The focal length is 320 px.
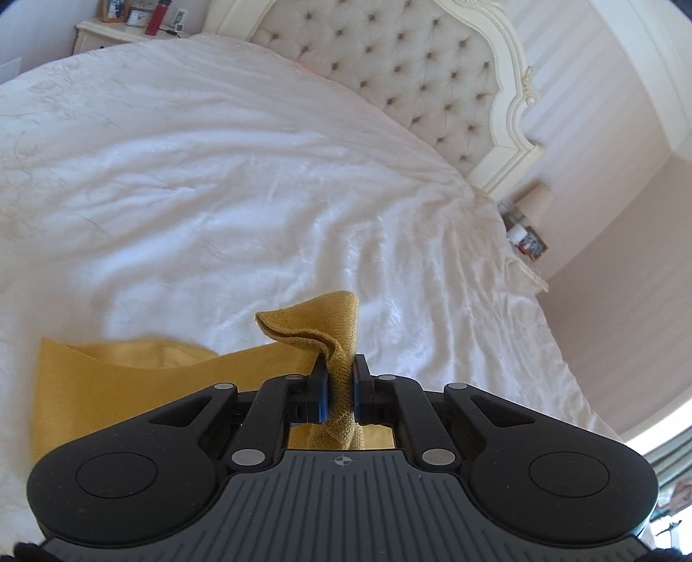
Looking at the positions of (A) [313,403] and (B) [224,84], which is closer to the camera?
(A) [313,403]

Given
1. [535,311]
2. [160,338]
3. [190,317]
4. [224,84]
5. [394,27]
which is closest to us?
[160,338]

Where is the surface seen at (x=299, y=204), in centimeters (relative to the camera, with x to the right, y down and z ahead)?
(-7.5, -14.6, 54.6)

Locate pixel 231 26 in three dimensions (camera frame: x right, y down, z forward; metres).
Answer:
(-0.503, -1.192, 1.025)

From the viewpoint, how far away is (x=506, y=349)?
66.0 centimetres

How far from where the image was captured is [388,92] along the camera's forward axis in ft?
4.07

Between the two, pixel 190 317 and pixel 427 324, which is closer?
pixel 190 317

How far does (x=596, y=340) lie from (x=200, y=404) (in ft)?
6.69

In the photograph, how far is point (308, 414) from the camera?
9.6 cm

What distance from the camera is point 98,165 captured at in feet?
1.04

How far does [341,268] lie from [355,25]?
1.23m

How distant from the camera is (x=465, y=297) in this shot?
0.70 meters

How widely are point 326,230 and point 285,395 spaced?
475 mm

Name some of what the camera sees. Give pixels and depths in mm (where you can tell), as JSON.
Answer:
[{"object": "tufted cream headboard", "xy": [411, 69], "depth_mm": 1156}, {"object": "red bottle", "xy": [156, 19]}]

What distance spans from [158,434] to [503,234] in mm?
1333

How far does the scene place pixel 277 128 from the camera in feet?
2.18

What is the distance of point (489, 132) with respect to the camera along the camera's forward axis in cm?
131.0

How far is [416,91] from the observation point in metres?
1.22
